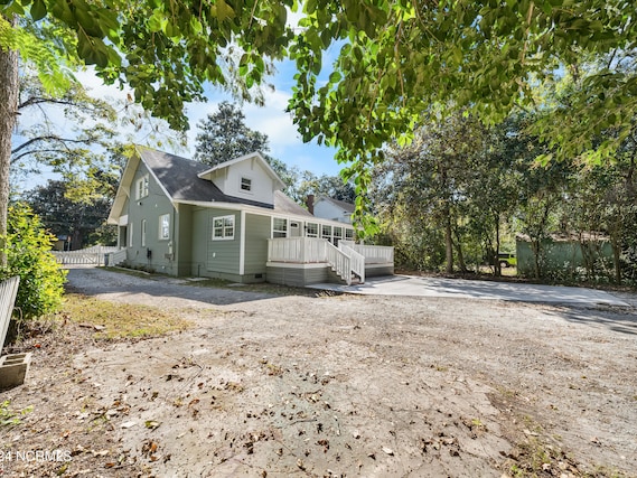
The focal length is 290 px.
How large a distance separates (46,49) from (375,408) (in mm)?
5072

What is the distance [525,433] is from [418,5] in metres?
3.13

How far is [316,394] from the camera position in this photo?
2742 millimetres

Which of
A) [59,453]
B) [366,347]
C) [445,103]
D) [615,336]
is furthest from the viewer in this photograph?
[615,336]

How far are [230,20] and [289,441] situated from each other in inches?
105

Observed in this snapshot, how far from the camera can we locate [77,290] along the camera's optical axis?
29.1 feet

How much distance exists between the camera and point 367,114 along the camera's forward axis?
188cm

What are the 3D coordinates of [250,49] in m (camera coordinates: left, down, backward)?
(0.44, -1.24, -1.90)

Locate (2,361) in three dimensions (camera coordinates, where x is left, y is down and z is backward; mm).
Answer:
(3220, 1250, -3060)

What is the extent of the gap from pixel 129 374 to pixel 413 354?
3410mm

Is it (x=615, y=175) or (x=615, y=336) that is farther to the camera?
(x=615, y=175)

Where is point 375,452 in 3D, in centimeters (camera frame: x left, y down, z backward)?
(-40, 148, -197)

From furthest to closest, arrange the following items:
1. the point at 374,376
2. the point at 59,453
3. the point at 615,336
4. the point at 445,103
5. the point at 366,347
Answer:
the point at 615,336 → the point at 366,347 → the point at 374,376 → the point at 445,103 → the point at 59,453

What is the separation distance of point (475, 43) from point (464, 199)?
14367mm

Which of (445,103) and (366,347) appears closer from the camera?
(445,103)

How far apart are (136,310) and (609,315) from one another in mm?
10883

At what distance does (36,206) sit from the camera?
1643 inches

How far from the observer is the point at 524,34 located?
6.19ft

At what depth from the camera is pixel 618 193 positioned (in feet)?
35.2

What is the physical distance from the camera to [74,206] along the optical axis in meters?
41.3

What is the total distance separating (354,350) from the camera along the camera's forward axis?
3936 millimetres

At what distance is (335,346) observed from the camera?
13.5 ft

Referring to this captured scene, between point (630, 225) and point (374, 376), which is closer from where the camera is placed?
point (374, 376)
